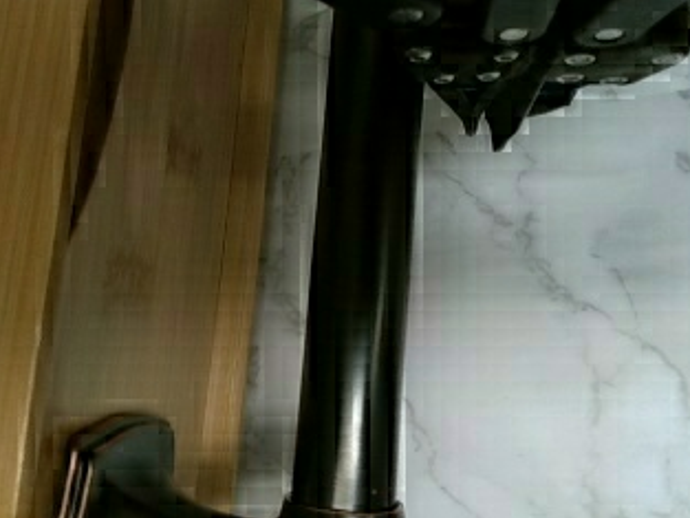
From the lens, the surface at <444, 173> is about 0.231 m away.
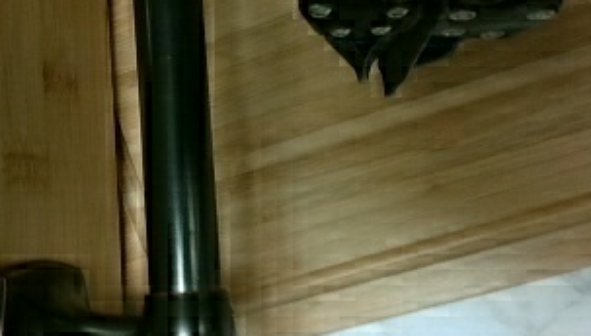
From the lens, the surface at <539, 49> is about 0.234 m away.
